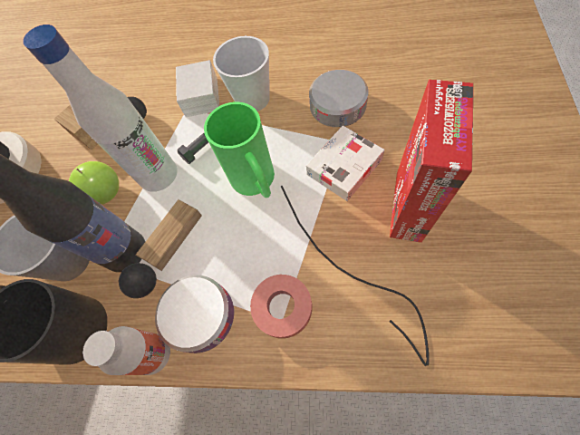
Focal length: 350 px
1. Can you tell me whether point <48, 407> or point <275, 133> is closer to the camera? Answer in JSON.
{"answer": "point <275, 133>"}
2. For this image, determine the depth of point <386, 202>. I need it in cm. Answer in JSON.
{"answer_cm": 45.9}
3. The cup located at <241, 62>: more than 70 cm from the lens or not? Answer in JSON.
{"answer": false}
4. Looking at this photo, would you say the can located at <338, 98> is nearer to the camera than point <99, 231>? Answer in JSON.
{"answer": false}
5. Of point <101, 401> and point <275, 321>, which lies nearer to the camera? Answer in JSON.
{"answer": "point <275, 321>"}
